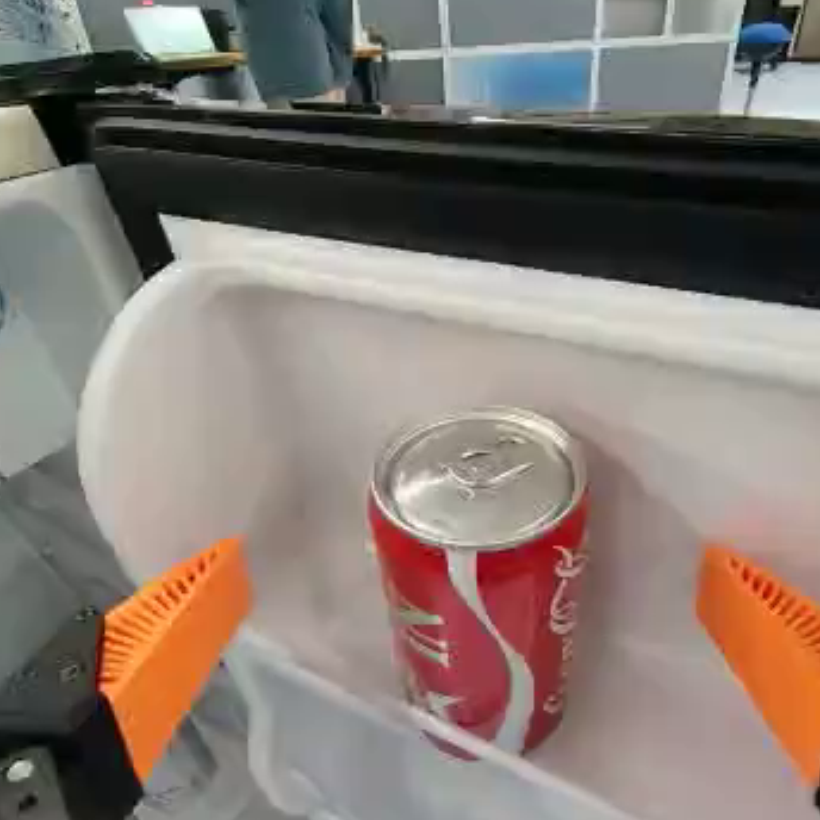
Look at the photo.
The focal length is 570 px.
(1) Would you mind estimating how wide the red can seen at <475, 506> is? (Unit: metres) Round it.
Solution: roughly 0.05 m
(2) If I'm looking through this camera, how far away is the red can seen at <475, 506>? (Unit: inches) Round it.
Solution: roughly 5 in
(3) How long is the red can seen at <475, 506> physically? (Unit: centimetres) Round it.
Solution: roughly 9 cm
